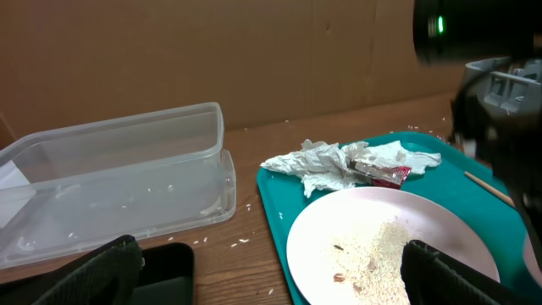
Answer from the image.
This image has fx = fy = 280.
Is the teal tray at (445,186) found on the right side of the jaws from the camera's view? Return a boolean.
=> true
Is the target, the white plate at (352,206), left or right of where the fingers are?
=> My answer: right.
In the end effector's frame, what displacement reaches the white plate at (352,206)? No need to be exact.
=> It's 4 inches right, 5 inches down and 8 inches forward in the gripper's frame.
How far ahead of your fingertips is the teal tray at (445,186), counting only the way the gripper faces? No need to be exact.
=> The teal tray at (445,186) is 9 inches ahead.
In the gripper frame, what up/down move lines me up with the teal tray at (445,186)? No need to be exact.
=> For the arm to point straight at the teal tray at (445,186), its up/down shift in the gripper frame is 5 inches down.
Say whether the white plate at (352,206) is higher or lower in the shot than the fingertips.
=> The white plate at (352,206) is higher in the shot.
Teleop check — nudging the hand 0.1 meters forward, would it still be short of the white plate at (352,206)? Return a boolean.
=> true
